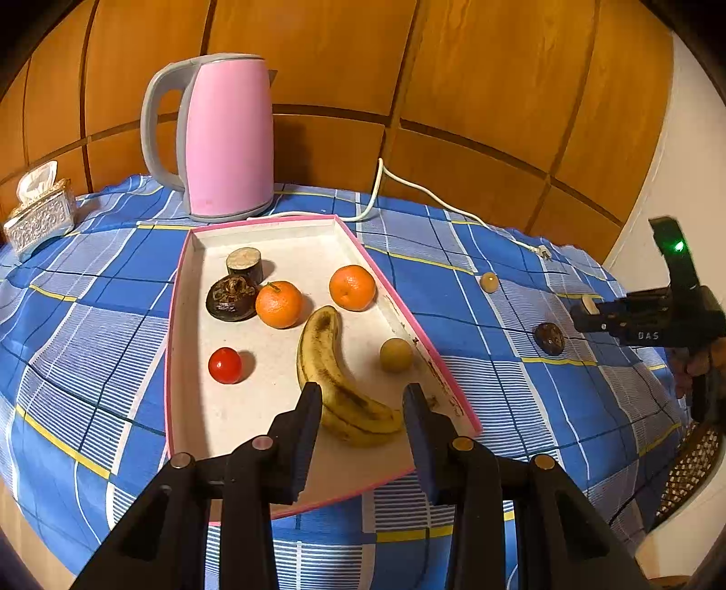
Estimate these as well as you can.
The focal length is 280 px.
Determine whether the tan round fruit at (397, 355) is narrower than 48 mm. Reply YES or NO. YES
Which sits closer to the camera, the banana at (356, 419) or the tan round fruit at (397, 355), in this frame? The banana is closest.
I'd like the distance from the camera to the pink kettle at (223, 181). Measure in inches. Roughly 11.9 in from the viewpoint.
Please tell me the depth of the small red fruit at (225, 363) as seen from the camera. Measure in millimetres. About 171 mm.
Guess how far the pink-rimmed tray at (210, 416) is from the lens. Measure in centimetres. Approximately 16.2 cm.
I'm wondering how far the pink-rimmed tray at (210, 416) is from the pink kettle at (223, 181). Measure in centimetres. Close to 29.4 cm.
